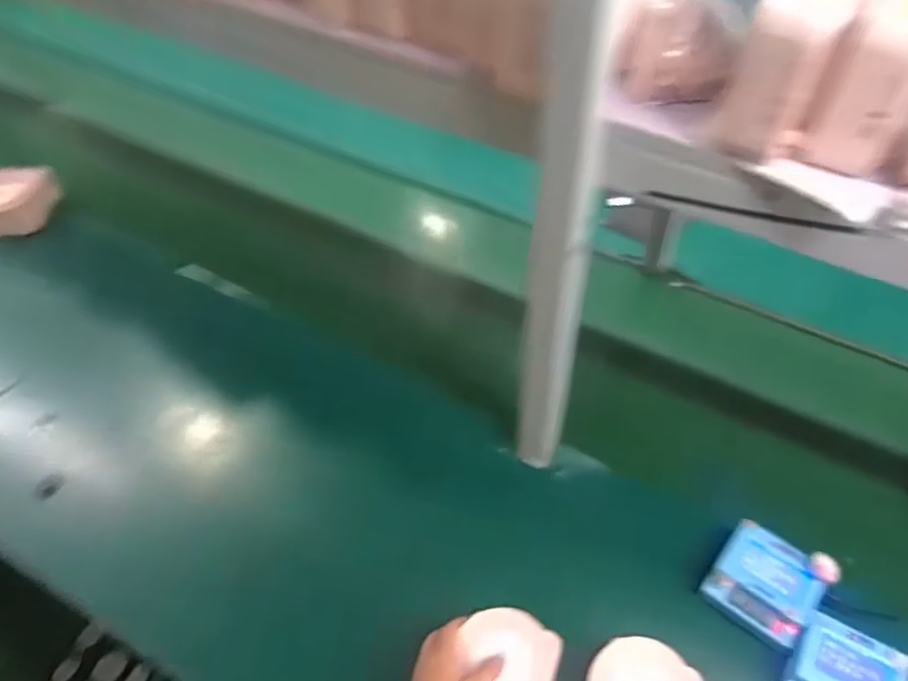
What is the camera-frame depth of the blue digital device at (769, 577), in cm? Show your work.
Edge pixels: (720, 549), (815, 610)
Physical span across the view ≈ 12.5 cm
Apparent span = √((815 − 720)² + (610 − 549)²) = 113 px
Focal length ≈ 610 px
Depth = focal length × physical span ÷ apparent span = 610 × 12.5 ÷ 113 = 67.5 cm
